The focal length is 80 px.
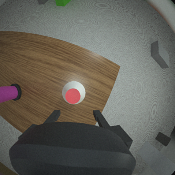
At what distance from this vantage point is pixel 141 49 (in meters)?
1.144

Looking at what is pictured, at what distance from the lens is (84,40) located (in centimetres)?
99.1

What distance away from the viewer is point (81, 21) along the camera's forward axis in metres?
0.968

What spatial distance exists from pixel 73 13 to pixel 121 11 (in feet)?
3.650

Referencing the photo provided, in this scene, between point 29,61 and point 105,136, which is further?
point 29,61

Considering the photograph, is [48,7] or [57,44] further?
[48,7]

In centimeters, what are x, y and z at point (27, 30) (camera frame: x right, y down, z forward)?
(-98.7, -100.3, 83.5)

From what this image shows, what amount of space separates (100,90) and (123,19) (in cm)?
170.5

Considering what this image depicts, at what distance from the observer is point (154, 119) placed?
1287 mm

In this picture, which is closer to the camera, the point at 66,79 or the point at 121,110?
the point at 66,79

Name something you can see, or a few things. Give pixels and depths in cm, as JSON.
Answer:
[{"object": "bottle", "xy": [73, 93], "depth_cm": 15.2}]

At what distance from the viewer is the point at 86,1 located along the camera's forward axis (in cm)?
95.3

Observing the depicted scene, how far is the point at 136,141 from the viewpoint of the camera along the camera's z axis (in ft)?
4.077

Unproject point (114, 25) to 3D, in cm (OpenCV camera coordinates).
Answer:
(50.1, -106.6, 104.9)

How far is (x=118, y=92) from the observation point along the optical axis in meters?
1.094

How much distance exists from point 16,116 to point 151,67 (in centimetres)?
197.6

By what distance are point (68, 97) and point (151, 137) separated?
2520 mm

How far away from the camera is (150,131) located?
4.279ft
